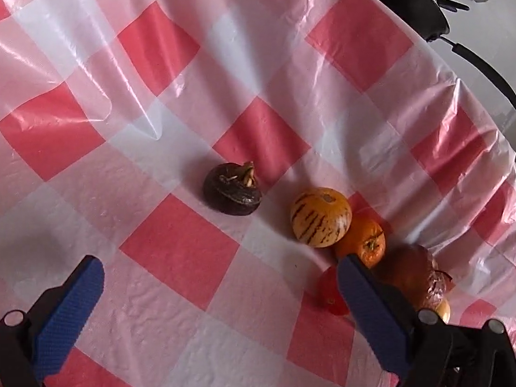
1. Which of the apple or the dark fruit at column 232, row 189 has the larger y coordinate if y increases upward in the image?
the dark fruit
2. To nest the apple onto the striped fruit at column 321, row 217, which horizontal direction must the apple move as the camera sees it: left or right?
left
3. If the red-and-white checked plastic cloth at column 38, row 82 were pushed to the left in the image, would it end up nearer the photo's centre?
no
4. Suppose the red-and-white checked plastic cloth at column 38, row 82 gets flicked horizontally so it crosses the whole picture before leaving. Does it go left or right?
right
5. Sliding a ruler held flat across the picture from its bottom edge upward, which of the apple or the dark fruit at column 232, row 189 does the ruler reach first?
the apple
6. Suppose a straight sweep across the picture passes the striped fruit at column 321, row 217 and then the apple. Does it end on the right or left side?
right
